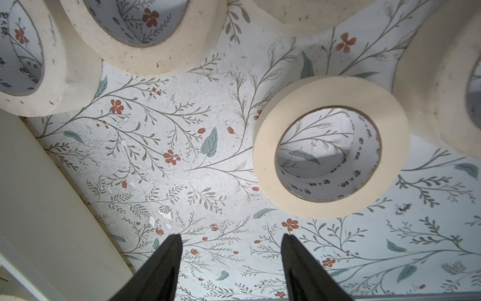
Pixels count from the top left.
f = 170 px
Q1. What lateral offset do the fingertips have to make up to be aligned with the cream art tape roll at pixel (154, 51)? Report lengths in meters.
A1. 0.060 left

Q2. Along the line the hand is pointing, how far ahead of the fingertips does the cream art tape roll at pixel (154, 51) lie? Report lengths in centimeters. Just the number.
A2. 7.7

